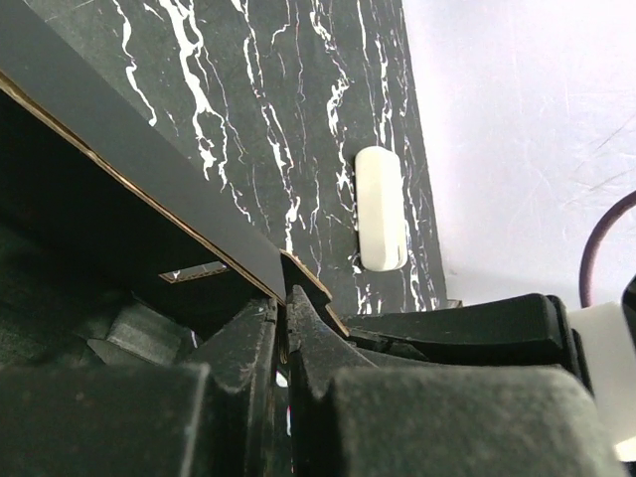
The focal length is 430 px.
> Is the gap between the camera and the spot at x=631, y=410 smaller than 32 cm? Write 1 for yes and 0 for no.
1
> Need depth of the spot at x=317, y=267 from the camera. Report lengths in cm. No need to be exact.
31
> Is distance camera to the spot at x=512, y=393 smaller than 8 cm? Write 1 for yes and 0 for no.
1
